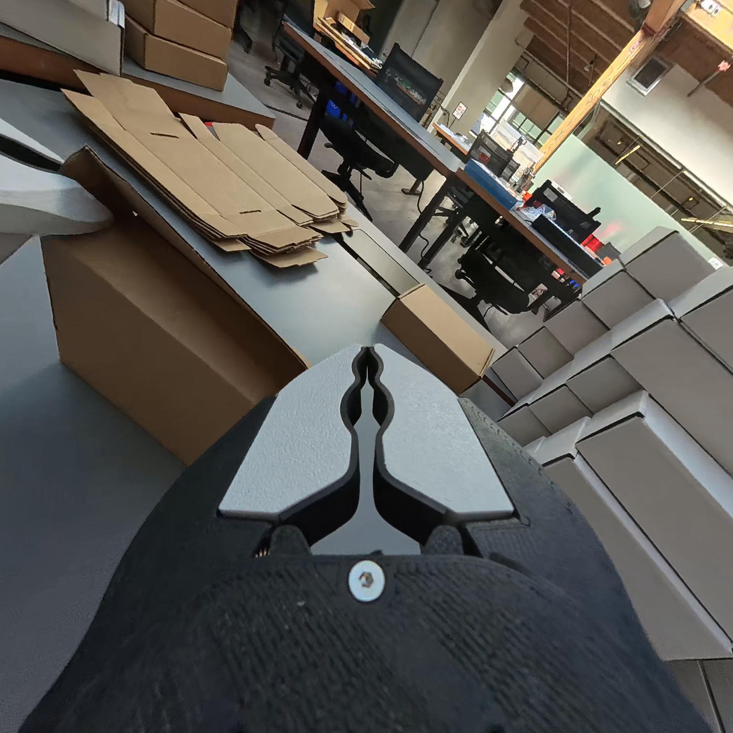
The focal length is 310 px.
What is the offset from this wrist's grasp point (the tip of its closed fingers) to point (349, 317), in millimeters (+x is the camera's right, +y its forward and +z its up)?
(-22, 253, 56)

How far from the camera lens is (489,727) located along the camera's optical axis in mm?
37

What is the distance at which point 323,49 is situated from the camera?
1.778 metres

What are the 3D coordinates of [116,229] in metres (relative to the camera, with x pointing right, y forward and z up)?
(-0.120, 0.147, 0.066)

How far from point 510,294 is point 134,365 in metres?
2.083

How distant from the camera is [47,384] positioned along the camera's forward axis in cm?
18.5

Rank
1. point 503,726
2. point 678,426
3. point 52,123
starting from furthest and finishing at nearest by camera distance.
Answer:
1. point 52,123
2. point 678,426
3. point 503,726

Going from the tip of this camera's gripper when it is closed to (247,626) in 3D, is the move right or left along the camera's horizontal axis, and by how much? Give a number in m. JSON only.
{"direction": "left", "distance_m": 0.018}

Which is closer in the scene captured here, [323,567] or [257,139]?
[323,567]

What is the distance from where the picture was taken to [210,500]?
6.6cm

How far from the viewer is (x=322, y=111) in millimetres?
2047

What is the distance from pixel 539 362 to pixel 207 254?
47.4cm

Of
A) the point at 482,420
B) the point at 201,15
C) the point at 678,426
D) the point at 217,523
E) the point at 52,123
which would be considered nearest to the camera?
the point at 217,523

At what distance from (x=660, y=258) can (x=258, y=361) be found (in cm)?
44.9

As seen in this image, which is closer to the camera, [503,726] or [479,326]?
[503,726]

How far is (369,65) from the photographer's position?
11.577ft

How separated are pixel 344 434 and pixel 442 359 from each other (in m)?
0.344

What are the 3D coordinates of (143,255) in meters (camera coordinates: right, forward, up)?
(-0.107, 0.147, 0.053)

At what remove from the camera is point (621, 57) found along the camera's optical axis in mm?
4120

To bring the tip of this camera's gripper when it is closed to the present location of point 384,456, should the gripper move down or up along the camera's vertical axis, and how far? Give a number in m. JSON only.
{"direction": "down", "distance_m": 0.030}

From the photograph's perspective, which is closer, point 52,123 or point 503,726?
point 503,726

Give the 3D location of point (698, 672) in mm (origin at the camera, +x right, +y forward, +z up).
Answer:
(280, 259, -258)

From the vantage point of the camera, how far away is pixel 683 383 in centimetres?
27.1

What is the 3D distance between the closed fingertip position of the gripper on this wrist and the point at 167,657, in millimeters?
116

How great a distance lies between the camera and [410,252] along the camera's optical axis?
281.0cm

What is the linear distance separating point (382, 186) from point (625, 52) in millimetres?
3877

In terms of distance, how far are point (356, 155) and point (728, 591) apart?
250.5cm
